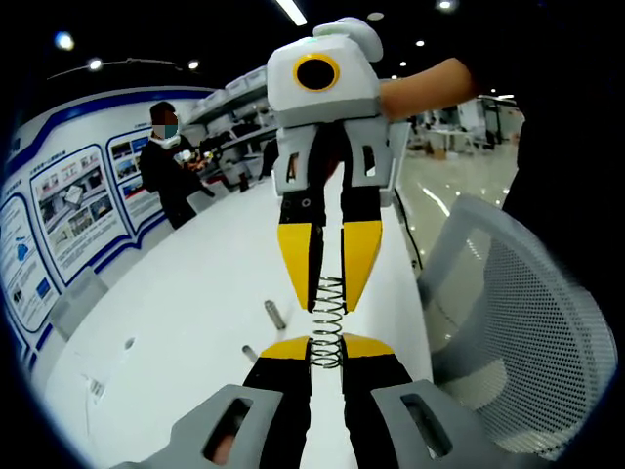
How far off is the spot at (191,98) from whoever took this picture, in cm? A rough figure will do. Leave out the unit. 215
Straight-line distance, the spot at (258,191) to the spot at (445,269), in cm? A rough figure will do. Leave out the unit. 128
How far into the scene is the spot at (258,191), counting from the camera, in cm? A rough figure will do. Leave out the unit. 134
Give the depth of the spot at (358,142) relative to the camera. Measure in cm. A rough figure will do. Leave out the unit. 12
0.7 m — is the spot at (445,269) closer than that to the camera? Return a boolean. true
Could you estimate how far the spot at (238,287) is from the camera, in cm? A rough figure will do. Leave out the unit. 42
